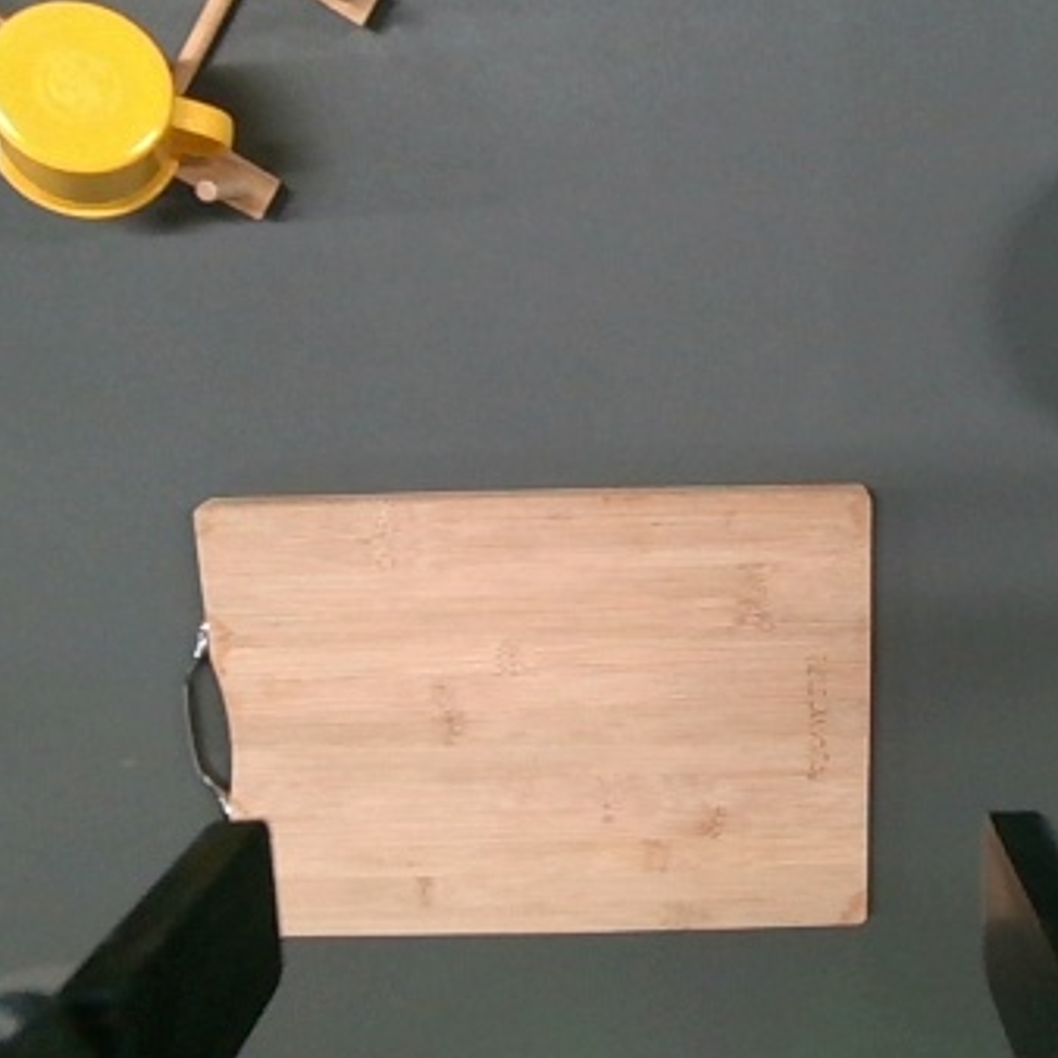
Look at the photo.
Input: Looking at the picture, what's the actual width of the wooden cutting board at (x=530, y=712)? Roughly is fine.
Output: 32 cm.
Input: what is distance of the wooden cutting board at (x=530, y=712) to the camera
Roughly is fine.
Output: 61 cm.
